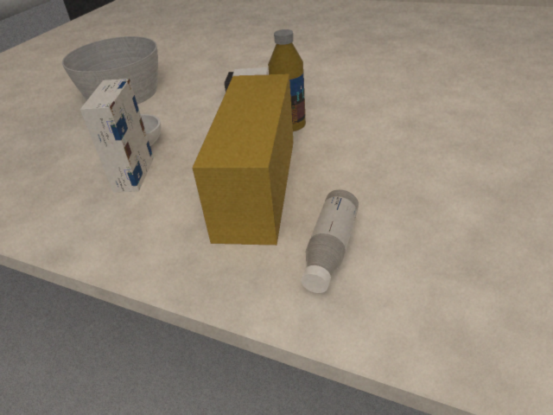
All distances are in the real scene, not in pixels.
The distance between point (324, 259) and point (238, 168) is 5.4 inches.
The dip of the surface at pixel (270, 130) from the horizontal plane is 1 deg.
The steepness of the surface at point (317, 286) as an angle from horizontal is 90 deg.
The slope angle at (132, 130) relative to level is 90 deg.
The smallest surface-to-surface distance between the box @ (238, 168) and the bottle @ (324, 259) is 1.8 inches.
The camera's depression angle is 40 deg.
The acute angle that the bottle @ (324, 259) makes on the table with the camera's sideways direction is 71 deg.
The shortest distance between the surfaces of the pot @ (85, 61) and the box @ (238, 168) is 10.4 inches.
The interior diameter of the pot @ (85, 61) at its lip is 7.1 inches.
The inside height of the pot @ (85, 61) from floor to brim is 3.2 inches.
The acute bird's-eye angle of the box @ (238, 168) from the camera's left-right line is 83 deg.
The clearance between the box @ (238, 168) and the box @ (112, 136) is 5.4 inches.
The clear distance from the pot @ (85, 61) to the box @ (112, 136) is 7.1 inches.
